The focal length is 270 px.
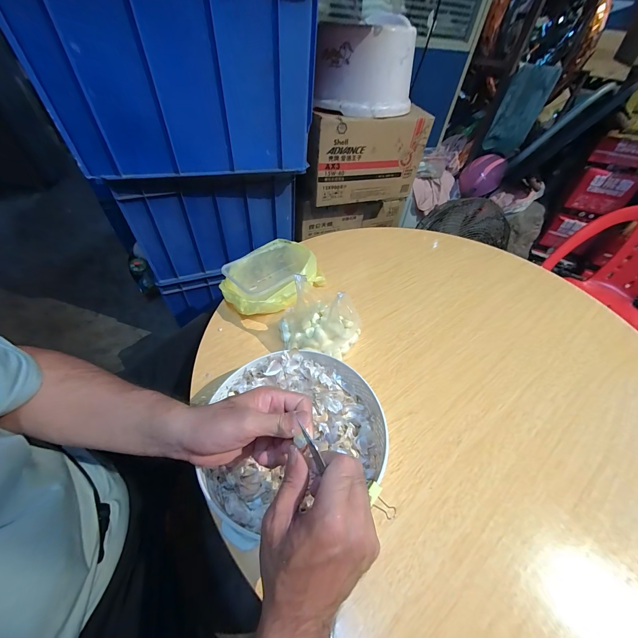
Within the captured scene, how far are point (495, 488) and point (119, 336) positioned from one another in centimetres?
135.0

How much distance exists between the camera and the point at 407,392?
1.496 ft

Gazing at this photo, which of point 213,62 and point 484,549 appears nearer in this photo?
point 484,549

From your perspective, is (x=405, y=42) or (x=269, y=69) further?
(x=405, y=42)

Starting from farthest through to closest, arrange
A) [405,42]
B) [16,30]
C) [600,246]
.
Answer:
[600,246]
[405,42]
[16,30]

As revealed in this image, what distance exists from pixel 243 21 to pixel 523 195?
132.7cm

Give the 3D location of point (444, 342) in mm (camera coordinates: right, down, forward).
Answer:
(248, 47, 533)

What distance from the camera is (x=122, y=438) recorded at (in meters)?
0.271

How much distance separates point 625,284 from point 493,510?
136.8 cm

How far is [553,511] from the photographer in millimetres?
349

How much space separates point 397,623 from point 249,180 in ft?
2.914

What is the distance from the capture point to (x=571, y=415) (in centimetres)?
44.2

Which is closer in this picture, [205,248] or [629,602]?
[629,602]

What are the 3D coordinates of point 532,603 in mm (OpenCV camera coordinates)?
(230, 306, 291)

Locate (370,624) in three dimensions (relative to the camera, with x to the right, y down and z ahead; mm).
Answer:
(52, 312, 276)

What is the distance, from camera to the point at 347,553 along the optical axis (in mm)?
197

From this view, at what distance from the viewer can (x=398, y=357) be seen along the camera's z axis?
1.651 feet

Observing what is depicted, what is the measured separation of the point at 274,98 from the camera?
2.073 feet

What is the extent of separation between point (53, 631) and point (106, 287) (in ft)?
4.849

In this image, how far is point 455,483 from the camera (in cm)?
36.4

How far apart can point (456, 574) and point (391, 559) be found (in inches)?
2.81

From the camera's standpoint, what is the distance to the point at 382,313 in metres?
0.582

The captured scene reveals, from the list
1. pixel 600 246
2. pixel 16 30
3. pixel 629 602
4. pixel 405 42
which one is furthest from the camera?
pixel 600 246
